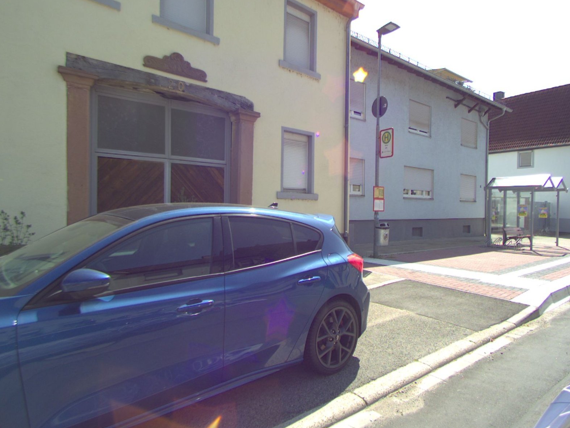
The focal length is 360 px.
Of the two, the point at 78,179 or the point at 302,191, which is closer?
the point at 78,179

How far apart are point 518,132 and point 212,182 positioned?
2792 centimetres

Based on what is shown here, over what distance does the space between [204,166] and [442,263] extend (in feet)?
20.6

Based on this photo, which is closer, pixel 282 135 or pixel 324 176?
pixel 282 135

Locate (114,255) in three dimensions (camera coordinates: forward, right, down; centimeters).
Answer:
(338, -160, 37)

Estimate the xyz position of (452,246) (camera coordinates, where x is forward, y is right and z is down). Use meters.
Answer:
(13.40, 6.21, 1.17)

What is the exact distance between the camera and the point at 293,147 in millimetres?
8951

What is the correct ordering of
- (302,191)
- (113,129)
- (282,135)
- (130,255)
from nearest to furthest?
(130,255)
(113,129)
(282,135)
(302,191)

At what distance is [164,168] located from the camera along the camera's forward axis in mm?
7096

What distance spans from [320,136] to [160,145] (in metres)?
4.11

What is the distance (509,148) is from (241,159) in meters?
26.4

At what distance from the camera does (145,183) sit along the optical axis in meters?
6.85

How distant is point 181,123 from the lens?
285 inches

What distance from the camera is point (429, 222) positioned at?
53.5 feet

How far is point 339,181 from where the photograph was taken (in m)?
9.80

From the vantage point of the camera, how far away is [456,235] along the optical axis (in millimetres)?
17734

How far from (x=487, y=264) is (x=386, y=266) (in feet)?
8.97

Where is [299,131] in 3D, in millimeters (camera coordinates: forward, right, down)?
(8917, 353, -1959)

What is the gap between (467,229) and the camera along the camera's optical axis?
1881 cm

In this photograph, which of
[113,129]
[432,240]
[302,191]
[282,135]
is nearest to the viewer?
[113,129]

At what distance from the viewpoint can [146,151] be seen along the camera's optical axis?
6826mm

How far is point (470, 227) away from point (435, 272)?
42.9 ft

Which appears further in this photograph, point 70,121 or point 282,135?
point 282,135
